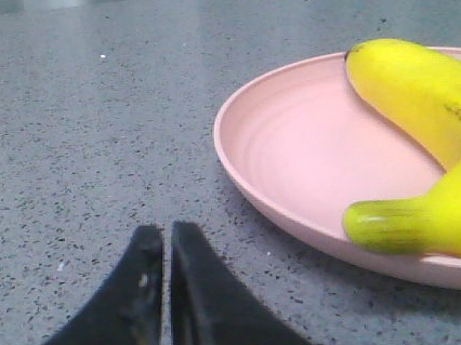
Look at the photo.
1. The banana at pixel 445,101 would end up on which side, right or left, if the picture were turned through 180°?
Left
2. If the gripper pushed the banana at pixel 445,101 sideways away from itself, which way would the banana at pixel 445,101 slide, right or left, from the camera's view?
Right
